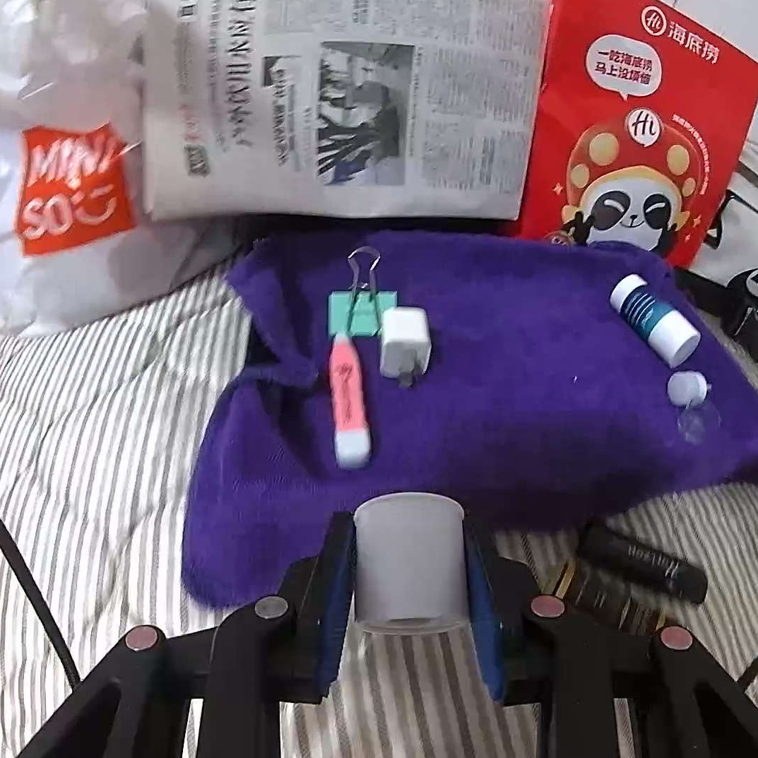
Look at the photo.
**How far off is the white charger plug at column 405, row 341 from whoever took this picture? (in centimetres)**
23.1cm

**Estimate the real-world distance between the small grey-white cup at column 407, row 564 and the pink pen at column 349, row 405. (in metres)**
0.128m

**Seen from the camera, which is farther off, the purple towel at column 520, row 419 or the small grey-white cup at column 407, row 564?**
the purple towel

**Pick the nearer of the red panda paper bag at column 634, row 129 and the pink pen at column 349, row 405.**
the pink pen

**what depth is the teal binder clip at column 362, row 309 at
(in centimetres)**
26.1cm

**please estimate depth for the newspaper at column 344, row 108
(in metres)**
0.224m

